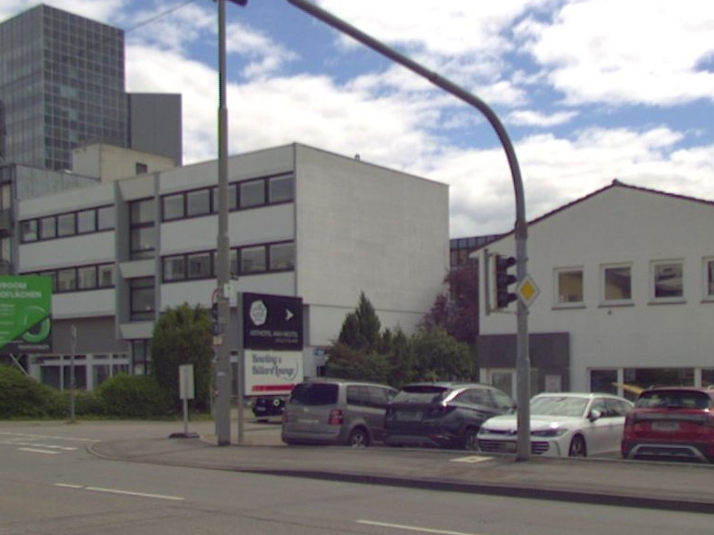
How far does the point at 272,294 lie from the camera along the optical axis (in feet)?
163

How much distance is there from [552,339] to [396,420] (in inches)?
617

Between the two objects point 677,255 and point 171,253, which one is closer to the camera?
point 677,255

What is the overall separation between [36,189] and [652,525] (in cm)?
6327

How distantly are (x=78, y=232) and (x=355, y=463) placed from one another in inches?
1945

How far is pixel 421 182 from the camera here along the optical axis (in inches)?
2306

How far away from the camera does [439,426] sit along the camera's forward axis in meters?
17.7

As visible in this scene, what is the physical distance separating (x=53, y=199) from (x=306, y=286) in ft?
73.9

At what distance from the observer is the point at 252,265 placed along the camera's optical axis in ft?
183

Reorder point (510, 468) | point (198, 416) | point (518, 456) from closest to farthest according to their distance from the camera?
point (510, 468) < point (518, 456) < point (198, 416)

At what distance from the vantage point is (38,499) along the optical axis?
38.9ft

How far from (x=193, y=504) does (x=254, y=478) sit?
3.49 m

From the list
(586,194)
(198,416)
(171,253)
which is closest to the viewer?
(586,194)

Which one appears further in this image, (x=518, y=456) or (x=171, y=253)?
(x=171, y=253)

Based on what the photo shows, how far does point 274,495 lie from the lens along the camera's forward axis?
12319mm

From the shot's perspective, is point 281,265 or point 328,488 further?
point 281,265

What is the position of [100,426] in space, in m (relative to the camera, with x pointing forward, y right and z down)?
(33.58, -9.30, 5.59)

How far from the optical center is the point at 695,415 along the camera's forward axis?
1464 centimetres

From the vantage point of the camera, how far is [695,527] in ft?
30.3

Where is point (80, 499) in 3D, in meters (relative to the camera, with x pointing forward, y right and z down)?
(11.79, -3.54, 2.89)

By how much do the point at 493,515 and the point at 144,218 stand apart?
172 ft

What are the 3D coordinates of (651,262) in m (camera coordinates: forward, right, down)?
(30.96, 9.81, -0.13)

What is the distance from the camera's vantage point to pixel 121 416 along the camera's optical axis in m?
36.3
